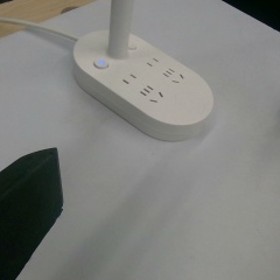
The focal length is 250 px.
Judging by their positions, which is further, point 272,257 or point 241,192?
point 241,192

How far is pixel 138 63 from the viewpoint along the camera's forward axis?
0.298m

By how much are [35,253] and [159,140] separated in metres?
0.154

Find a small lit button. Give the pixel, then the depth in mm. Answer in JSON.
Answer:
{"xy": [101, 64], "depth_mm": 283}

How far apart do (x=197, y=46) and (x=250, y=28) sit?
13.9 cm

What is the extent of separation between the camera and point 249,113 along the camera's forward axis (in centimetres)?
32.2

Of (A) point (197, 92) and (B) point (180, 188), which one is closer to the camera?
(B) point (180, 188)

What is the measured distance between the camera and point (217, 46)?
1.313ft

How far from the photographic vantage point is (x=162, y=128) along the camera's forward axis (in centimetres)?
26.0

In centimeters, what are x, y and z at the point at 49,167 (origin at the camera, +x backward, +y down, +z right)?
(-8.1, 0.9, -2.8)

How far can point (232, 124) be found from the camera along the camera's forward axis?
0.308 meters

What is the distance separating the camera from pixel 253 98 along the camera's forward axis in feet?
1.121

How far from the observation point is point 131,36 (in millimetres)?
327

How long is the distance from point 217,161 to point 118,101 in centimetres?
12.6

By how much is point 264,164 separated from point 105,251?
7.66 inches

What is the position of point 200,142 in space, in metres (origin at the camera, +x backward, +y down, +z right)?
(-0.284, 0.003, 0.069)

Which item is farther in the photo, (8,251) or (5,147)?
(5,147)

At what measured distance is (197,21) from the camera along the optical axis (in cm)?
43.3
